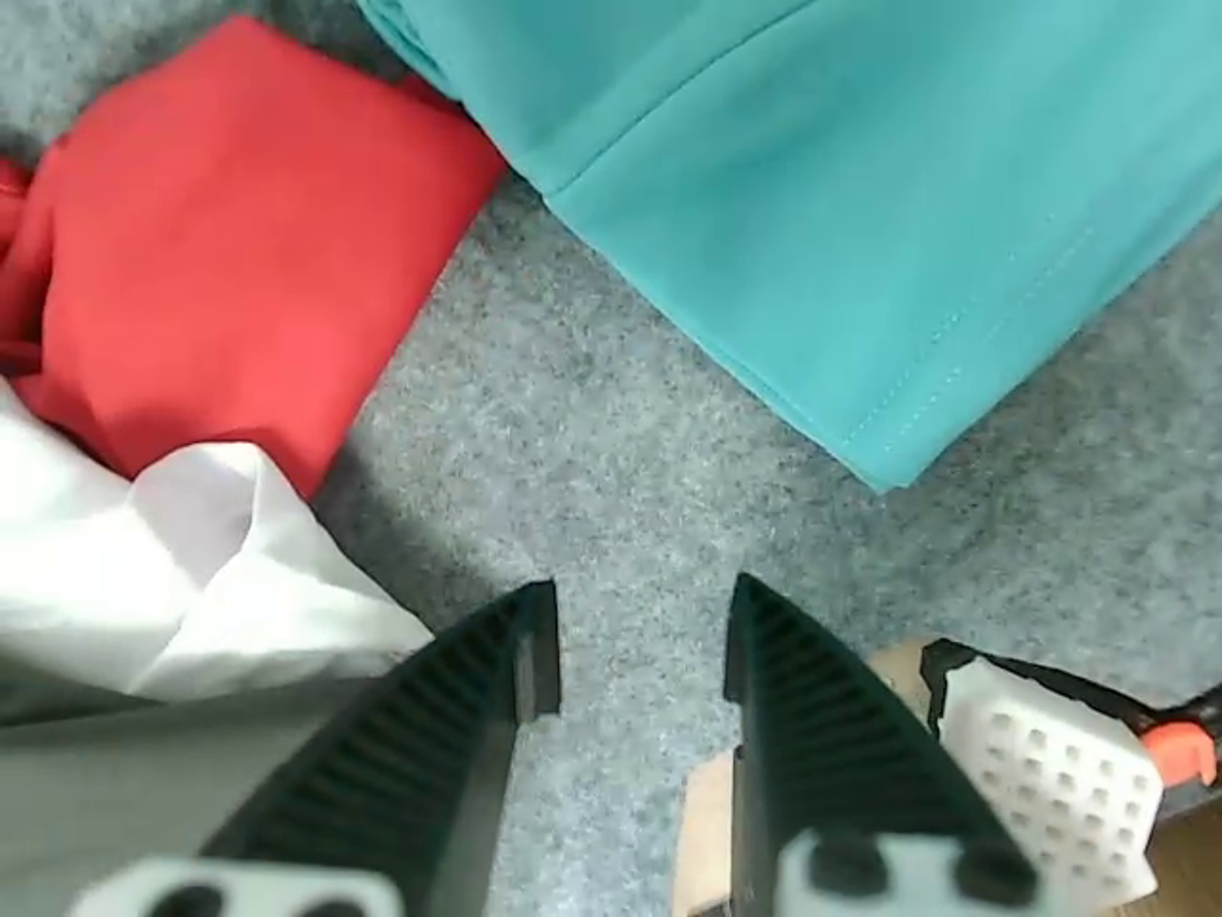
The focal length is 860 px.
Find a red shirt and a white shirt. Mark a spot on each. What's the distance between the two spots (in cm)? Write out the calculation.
Red shirt: at (210, 230), depth ≈ 14.4 cm
White shirt: at (172, 554), depth ≈ 14.6 cm
Difference in the image plane ≈ 5.5 cm
Depth difference = 14.6 − 14.4 = 0.2 cm
Total distance = √(difference in the image plane² + depth difference²) = √(5.5² + 0.2²) = 5.5 cm
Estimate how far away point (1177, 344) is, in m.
0.185
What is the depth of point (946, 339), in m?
0.180
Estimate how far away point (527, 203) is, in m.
0.168
